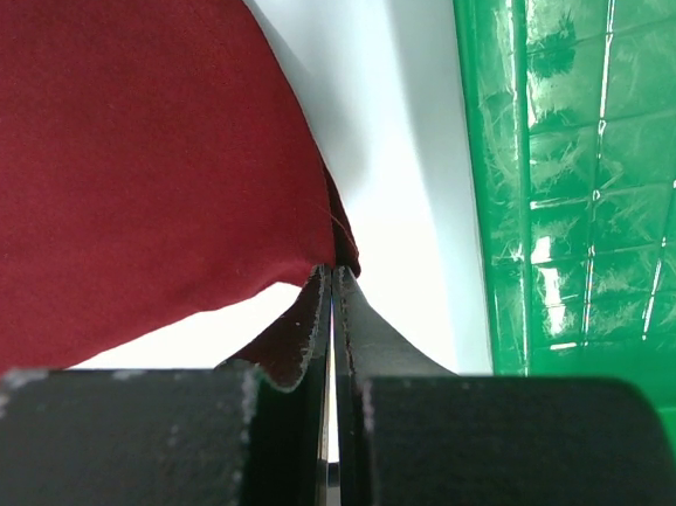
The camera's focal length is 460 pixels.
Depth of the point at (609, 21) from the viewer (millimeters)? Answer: About 141 millimeters.
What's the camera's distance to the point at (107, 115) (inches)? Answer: Close to 6 inches.
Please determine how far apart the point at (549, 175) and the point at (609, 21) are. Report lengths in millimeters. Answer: I get 52 millimeters.
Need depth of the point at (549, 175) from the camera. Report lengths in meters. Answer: 0.17 meters from the camera.
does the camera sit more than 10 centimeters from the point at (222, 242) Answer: yes
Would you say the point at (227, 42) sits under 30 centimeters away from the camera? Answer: yes
